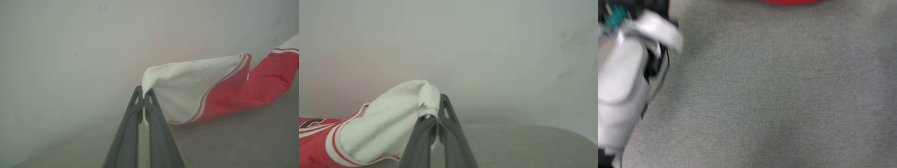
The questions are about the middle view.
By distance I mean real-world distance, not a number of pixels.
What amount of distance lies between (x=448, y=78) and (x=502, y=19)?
6.30 inches

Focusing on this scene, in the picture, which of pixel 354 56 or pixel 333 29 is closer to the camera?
pixel 333 29

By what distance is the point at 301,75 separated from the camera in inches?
12.74

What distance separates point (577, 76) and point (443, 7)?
365 mm

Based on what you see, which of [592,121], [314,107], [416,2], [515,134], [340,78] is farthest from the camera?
[592,121]

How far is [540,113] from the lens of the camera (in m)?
0.459

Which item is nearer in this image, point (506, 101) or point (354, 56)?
point (354, 56)

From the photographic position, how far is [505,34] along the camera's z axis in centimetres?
31.6

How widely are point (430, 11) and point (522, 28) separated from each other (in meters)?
0.181

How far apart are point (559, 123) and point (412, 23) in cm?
52.0

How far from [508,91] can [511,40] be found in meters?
0.133

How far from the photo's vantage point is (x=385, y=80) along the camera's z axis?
0.350 meters

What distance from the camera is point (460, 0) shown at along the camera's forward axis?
0.273 m

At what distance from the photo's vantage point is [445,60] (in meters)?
0.335

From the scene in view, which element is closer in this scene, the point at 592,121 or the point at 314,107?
the point at 314,107

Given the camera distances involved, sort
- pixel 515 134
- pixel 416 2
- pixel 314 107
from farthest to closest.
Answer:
pixel 314 107, pixel 515 134, pixel 416 2

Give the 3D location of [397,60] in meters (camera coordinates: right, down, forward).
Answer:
(-0.110, -0.050, 0.325)

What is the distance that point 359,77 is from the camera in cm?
33.9

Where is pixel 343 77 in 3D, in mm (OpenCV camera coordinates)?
(-243, -15, 336)

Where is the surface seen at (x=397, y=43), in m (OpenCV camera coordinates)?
(-0.103, -0.081, 0.304)

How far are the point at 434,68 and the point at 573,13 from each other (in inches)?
11.37

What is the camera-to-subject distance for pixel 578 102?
1.471 ft

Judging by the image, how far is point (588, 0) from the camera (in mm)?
294
